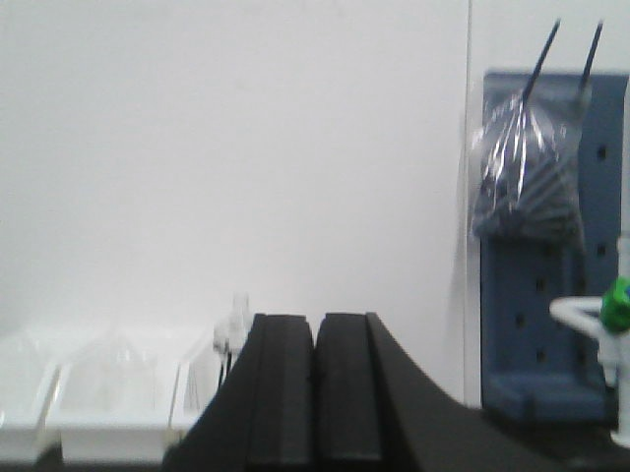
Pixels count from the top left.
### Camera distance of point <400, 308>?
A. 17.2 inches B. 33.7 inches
B. 33.7 inches

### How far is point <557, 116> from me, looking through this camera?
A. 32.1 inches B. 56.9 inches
A. 32.1 inches

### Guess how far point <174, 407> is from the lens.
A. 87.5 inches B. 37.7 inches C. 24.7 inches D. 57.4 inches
C. 24.7 inches

